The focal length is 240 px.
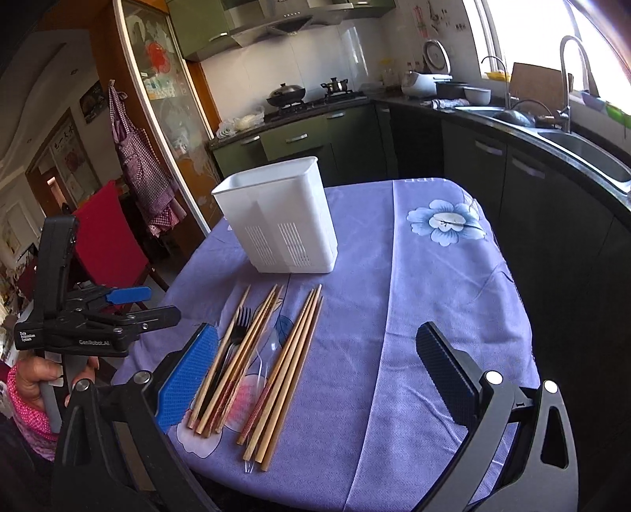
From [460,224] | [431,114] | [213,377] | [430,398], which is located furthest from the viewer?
[431,114]

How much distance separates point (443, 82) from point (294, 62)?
1427 mm

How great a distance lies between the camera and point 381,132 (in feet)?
5.355

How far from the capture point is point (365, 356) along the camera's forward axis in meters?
0.247

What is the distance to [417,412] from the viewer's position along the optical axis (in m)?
0.184

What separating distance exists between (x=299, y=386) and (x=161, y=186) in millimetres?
1368

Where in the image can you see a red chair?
(111, 240)

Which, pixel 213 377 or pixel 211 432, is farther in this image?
pixel 213 377

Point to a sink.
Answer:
[584, 154]

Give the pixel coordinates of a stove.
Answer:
[308, 99]

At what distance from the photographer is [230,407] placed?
0.234 m

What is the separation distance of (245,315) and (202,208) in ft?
4.288

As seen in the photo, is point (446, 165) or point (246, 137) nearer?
point (446, 165)

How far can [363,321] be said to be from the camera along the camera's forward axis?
28.3 centimetres

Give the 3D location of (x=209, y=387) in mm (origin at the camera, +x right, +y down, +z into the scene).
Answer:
(-132, 162, 257)

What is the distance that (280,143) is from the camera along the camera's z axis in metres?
1.567

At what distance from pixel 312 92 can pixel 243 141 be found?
892mm

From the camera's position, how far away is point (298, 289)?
0.353 metres

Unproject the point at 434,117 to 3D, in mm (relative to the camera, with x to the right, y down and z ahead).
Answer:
(535, -630, 834)

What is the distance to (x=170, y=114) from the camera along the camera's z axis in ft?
3.710
